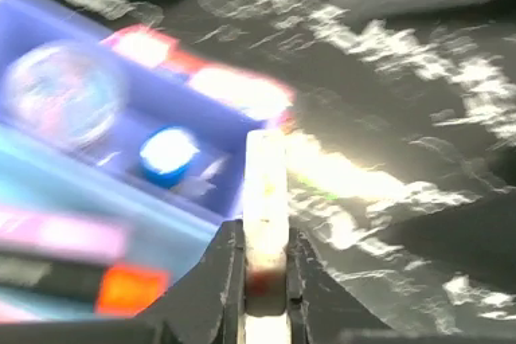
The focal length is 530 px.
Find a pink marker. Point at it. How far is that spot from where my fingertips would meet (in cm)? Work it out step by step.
Where the fingertips would meet: pixel (270, 241), depth ≈ 14.9 cm
Pink marker: pixel (65, 235), depth ≈ 29.9 cm
Ahead = object depth - fingertip depth = 29.9 - 14.9 = 15.0 cm
Right of the fingertips ≈ -12.0 cm
Down from the fingertips ≈ 1.7 cm
Distance = √(ahead² + right² + down²) = √(15.0² + (-12.0)² + 1.7²) = 19.3 cm
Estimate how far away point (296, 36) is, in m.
0.42
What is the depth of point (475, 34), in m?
0.50
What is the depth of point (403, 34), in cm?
46.6
